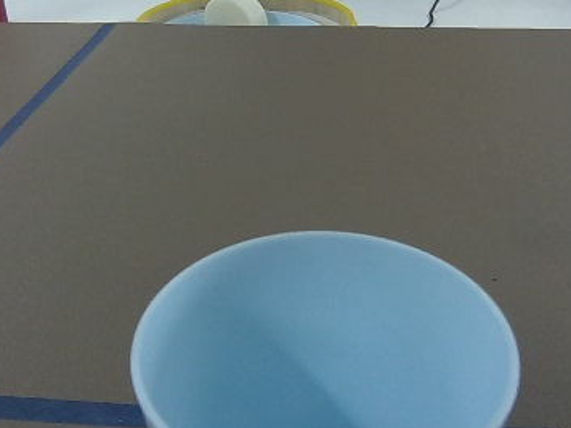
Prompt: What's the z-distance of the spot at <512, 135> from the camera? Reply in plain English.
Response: The spot at <512, 135> lies at roughly 16.2 inches from the camera.

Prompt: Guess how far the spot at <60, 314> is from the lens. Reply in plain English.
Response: The spot at <60, 314> lies at roughly 11.6 inches from the camera.

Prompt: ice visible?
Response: no

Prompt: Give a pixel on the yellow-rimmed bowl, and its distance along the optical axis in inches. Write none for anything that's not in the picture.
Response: <308, 5>, 30.8 inches

